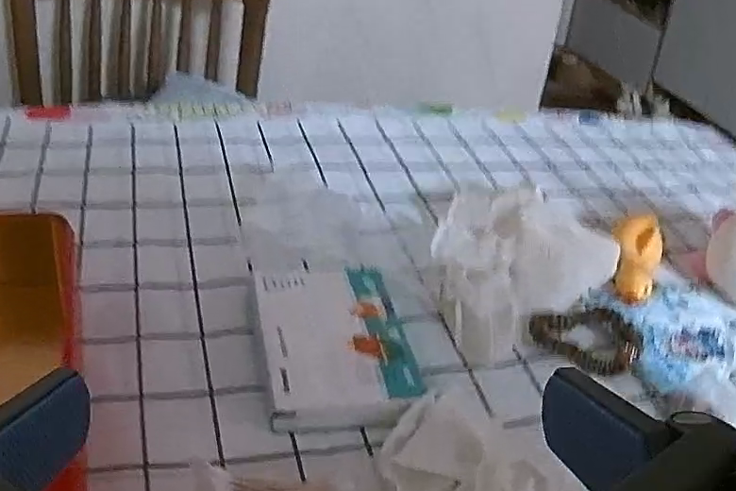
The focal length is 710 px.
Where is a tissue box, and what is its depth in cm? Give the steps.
Pixel: (342, 366)
Edges: (264, 355), (406, 337)
Size in the image = sqrt((406 - 264)^2 + (355 - 337)^2) = 143 px
Actual size: about 8.4 cm
Depth = focal length * actual size / size in the image = 710 * 8.4 / 143 = 41.7 cm
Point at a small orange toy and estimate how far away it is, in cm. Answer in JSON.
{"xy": [636, 234], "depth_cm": 52.6}
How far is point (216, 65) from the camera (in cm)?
124.0
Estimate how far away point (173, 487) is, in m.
0.325
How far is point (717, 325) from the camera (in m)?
0.465
